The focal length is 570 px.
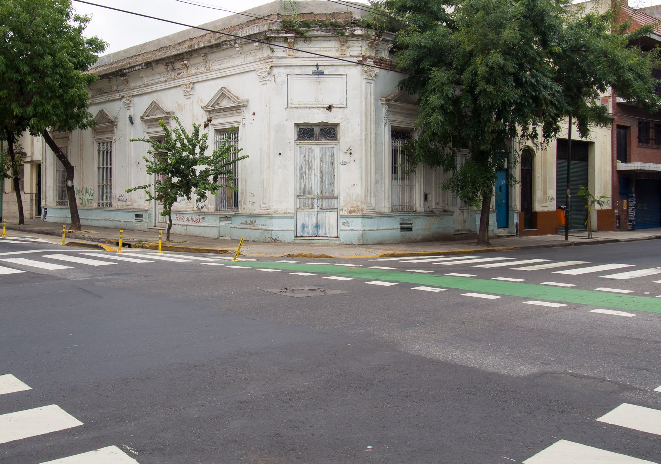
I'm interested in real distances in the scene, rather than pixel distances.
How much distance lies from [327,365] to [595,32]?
17891mm

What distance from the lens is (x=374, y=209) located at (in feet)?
64.3

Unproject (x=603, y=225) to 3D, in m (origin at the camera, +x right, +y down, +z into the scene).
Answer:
(14.73, -0.35, 30.89)

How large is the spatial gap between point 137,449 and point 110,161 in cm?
2517

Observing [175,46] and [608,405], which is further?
[175,46]

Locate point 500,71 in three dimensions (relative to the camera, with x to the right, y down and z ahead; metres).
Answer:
(5.11, -4.84, 17.07)

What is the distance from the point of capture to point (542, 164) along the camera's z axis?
89.2ft

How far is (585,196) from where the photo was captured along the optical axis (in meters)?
27.8

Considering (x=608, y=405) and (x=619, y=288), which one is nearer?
(x=608, y=405)

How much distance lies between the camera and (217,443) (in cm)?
374

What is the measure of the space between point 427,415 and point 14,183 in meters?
28.8

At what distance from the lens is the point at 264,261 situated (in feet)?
49.0

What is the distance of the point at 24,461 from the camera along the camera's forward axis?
3.43m

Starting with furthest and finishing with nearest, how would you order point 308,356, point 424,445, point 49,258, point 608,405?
point 49,258, point 308,356, point 608,405, point 424,445

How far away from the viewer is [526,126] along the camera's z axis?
747 inches

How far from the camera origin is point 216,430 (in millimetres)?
3949

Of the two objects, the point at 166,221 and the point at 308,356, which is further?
the point at 166,221

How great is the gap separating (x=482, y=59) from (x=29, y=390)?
51.5ft

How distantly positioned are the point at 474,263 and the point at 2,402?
474 inches

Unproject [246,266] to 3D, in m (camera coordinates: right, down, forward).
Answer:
(-1.96, 0.81, 13.27)

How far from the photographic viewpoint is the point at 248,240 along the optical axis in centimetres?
2017

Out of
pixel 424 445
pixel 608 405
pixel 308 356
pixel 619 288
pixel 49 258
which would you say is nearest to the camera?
pixel 424 445

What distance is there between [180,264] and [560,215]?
21.4 meters
